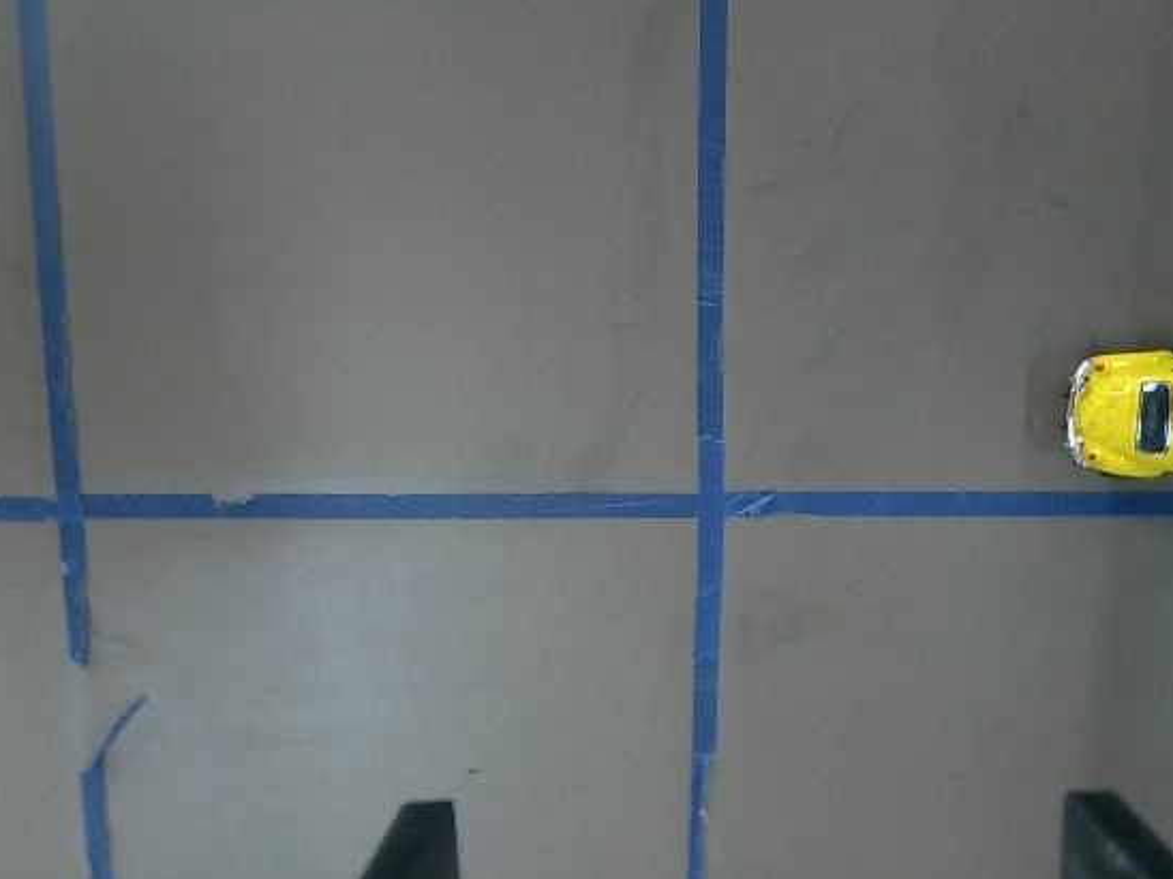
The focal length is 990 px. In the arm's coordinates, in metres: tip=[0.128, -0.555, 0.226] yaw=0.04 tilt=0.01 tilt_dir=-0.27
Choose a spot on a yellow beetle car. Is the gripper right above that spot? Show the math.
Yellow beetle car: pixel (1148, 415)
Spot straight below the gripper: (704, 552)
Offset right in the picture ≈ 0.158 m
Offset up in the picture ≈ 0.053 m
Picture right, in the arm's axes = (cos(yaw), sin(yaw)) = (cos(0.04), sin(0.04)) = (0.999, 0.040)
Picture up, in the arm's axes = (-sin(yaw), cos(yaw)) = (-0.040, 0.999)
Move = offset right × picture right + offset up × picture up = 0.158 × (0.999, 0.040) + 0.053 × (-0.040, 0.999) = (0.156, 0.059) m
New position = tip + move = (0.128, -0.555) + (0.156, 0.059) = (0.284, -0.496) m
Distance to move = √(0.156² + 0.059²) = 0.167 m
Lined up (within 0.02 m)? 0.167 ≥ 0.02, so no
